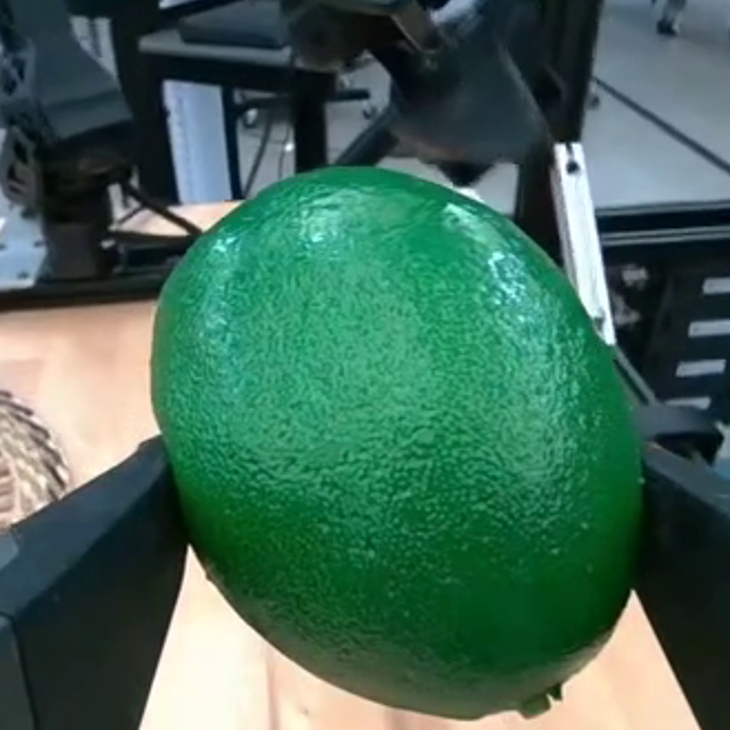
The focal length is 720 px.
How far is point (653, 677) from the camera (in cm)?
29.7
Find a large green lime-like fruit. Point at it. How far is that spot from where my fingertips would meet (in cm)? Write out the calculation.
Where the fingertips would meet: at (400, 483), depth ≈ 11.0 cm
Large green lime-like fruit: at (389, 393), depth ≈ 8.3 cm
Forward = object depth - fingertip depth = 8.3 - 11.0 = -2.7 cm
Right of the fingertips ≈ -0.4 cm
Down from the fingertips ≈ -1.5 cm
Straight-line distance = √(forward² + right² + down²) = √((-2.7)² + (-0.4)² + (-1.5)²) = 3.1 cm
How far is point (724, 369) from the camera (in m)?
0.641
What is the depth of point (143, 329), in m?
0.524
